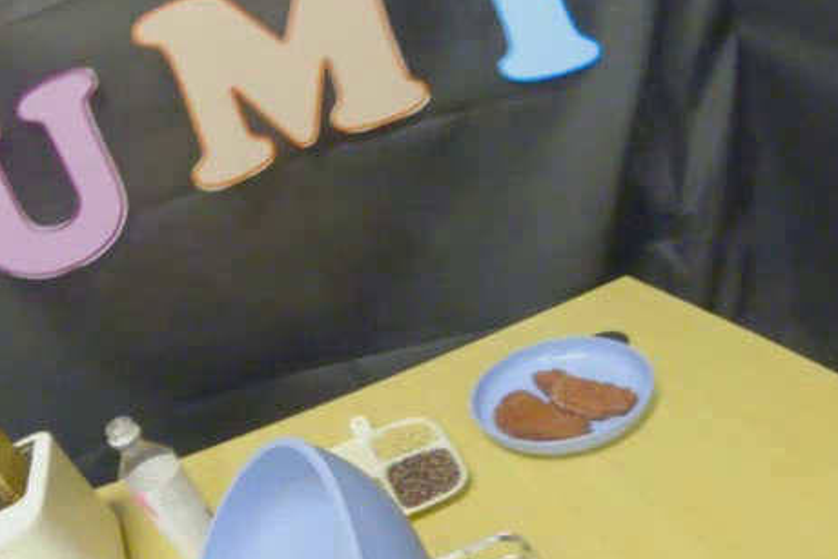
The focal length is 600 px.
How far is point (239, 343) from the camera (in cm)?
89.4
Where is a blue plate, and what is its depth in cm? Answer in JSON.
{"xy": [587, 355], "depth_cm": 71.4}
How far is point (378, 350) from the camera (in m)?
0.963
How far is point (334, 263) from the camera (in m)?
0.880
